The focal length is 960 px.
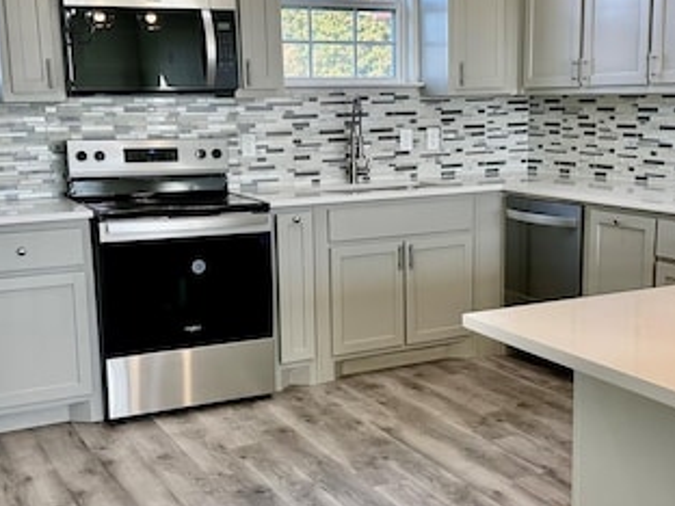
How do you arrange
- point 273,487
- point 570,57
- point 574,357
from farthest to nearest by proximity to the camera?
point 570,57
point 273,487
point 574,357

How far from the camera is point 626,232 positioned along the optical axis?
13.2 feet

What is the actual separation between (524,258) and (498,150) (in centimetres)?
93

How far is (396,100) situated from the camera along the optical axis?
4992 millimetres

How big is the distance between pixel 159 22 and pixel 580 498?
9.31 ft

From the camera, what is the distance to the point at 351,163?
15.9ft

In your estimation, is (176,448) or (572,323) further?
(176,448)

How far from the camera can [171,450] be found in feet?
11.9

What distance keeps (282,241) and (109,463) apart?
48.9 inches

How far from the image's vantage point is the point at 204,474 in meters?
3.40

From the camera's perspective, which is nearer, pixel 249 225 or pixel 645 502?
pixel 645 502

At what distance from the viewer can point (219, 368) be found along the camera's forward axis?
4.09 meters

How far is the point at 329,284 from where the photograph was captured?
4.38 metres

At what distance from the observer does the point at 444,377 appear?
4501 millimetres

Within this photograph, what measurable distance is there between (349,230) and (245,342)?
707 millimetres

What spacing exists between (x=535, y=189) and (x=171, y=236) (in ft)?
5.84

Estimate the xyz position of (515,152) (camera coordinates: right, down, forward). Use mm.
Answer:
(1009, -566, 5392)

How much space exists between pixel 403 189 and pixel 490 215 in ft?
1.48

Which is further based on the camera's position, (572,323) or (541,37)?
(541,37)

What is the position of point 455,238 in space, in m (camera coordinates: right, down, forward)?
(0.57, -0.07, 4.64)

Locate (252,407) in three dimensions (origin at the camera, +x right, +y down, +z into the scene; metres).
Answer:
(-0.37, 0.67, 4.13)

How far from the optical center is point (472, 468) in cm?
339

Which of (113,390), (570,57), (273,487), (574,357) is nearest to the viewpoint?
(574,357)
